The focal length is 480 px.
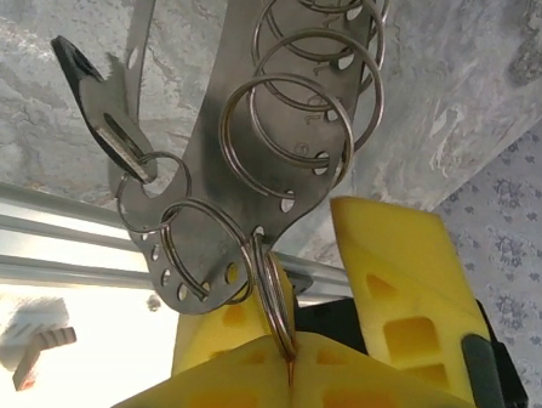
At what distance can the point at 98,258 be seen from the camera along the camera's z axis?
0.325 meters

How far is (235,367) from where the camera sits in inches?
2.99

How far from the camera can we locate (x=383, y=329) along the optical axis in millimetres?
105

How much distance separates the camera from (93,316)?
37.9 centimetres

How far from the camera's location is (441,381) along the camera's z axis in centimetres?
10.7

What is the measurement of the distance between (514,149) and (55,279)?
0.660 meters

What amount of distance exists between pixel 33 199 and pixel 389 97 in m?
0.261

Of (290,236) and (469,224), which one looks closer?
(290,236)

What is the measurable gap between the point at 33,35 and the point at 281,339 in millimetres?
164

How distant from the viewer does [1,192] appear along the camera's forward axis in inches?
9.32

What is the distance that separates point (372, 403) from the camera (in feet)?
0.219

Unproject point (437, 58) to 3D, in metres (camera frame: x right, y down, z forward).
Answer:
(0.129, -0.113, 0.361)

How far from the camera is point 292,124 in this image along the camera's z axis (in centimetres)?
11.3

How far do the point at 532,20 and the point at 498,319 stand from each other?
0.435m

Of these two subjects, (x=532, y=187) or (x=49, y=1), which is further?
(x=532, y=187)

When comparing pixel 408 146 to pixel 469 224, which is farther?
pixel 469 224

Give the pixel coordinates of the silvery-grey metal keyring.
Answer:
(199, 162)

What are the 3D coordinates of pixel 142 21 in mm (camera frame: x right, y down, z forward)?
(-56, -80, 203)
